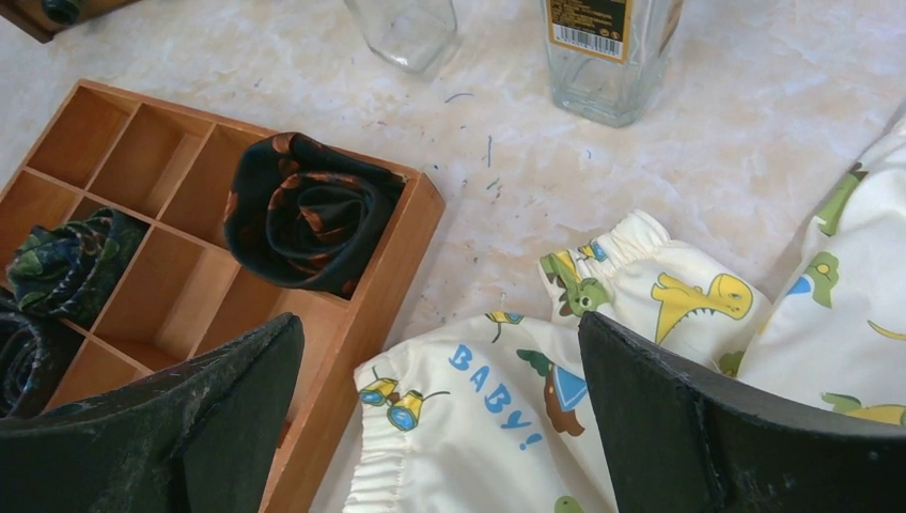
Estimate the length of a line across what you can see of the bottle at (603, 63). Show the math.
Real size ≈ 6.9 cm
Opposite edges: (548, 63), (665, 63)
Size in the image = 665 - 548 = 117 px
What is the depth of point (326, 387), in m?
0.248
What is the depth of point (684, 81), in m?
0.298
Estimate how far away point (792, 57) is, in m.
0.285
